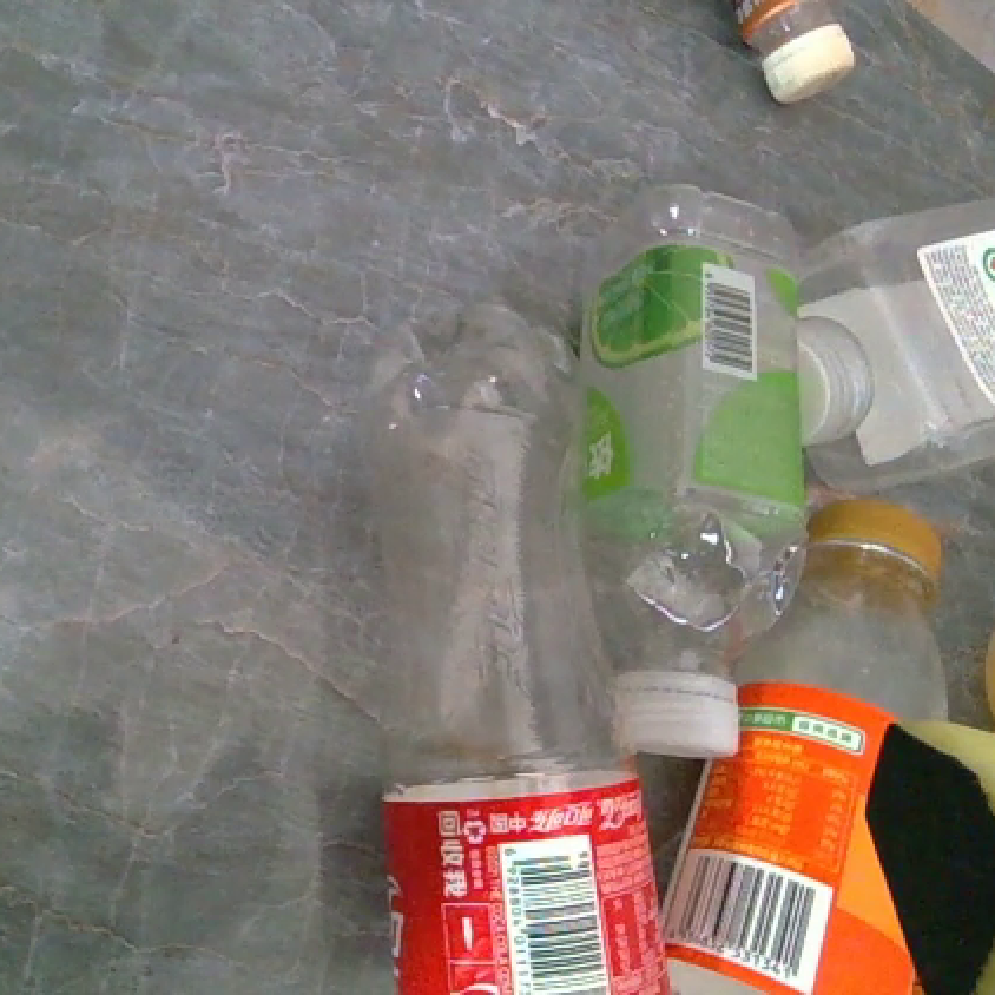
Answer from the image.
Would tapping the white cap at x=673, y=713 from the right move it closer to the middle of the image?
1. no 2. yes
2
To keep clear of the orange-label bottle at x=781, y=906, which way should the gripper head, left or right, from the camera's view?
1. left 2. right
1
